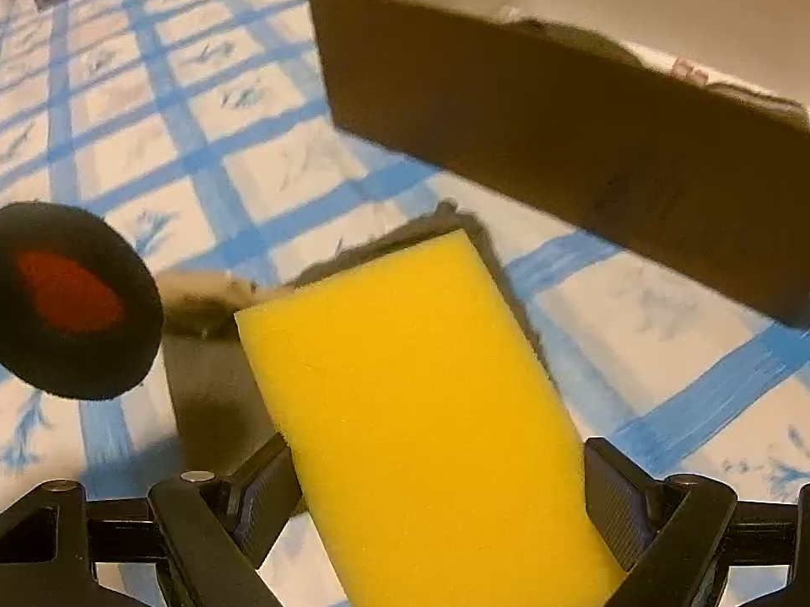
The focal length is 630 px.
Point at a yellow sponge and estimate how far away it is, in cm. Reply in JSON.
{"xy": [426, 427], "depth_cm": 13.4}
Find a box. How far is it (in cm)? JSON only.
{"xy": [675, 93], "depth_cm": 26.5}
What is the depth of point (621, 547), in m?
0.11
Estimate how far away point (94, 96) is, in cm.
54.4
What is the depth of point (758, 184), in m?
0.27
